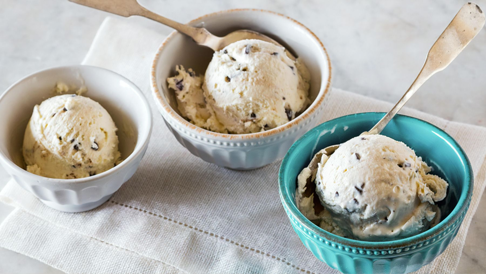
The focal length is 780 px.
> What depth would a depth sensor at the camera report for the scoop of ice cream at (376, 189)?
44.5 cm.
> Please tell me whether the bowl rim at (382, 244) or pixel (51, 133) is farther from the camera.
Pixel (51, 133).
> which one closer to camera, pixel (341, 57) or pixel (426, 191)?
Pixel (426, 191).
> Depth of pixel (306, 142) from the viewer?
48.4 cm.
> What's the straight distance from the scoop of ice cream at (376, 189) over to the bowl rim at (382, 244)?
3.6 cm.
